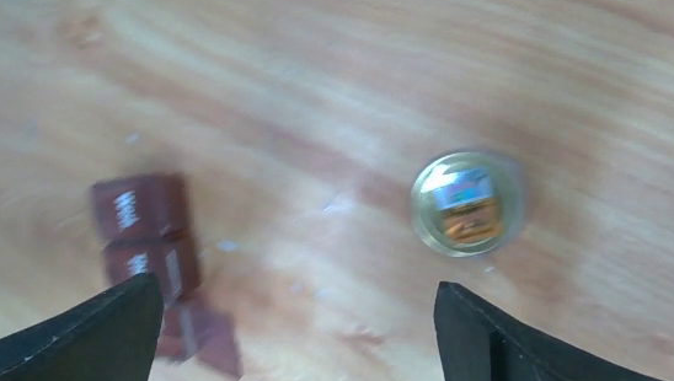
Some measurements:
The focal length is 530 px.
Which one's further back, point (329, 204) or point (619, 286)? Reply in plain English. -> point (329, 204)
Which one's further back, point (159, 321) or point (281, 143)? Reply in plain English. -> point (281, 143)
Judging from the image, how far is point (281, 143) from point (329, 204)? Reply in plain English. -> approx 3.3 cm
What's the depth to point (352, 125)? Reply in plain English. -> It's roughly 21.3 cm from the lens.
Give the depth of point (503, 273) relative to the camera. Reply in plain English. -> About 20.0 cm from the camera.
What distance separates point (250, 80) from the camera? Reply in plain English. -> About 22.6 cm from the camera.
